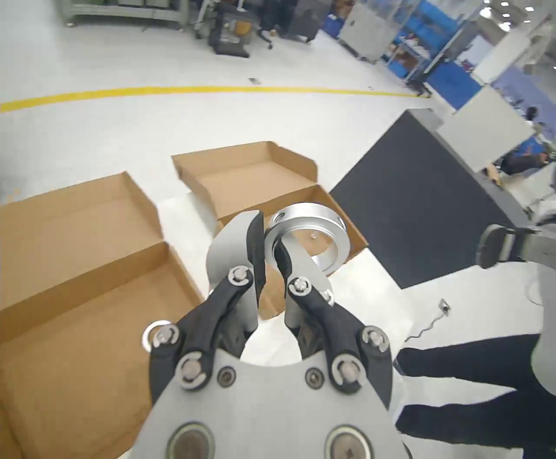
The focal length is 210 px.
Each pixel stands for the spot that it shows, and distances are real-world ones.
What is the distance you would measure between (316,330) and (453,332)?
229.7 cm

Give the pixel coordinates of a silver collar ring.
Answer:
(310,214)

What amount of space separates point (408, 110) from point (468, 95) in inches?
239.34

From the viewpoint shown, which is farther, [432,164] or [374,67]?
[374,67]

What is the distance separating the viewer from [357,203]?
4.027 feet

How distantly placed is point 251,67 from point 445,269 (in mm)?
2879

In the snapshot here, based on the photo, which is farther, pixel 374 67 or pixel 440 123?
pixel 374 67

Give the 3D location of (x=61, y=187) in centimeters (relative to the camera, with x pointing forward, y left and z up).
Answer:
(105.7, 113.3, 24.3)

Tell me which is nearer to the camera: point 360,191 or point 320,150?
point 360,191

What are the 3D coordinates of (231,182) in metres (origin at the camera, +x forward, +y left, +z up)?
(0.540, 0.102, 0.128)

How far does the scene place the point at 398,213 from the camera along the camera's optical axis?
3.502ft

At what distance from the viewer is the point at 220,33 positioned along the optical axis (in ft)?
7.252

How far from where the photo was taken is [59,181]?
106.3 centimetres

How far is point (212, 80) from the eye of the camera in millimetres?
2027

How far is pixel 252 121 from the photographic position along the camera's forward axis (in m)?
1.942

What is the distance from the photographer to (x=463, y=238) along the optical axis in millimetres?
887

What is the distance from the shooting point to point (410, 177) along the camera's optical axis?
0.961 metres

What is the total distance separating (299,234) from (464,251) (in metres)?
0.887
